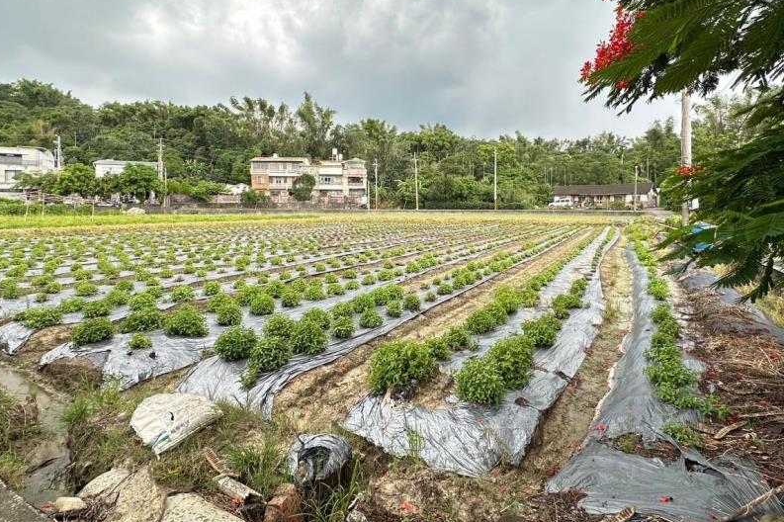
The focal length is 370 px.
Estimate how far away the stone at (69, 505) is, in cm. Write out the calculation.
Opposite edges: (51, 505), (87, 505)
Actual size ≈ 25.2 cm
Size in pixels = 87 - 51 = 36 px
Depth = focal length * actual size / size in pixels = 370 * 25.2 / 36 = 259.0 cm
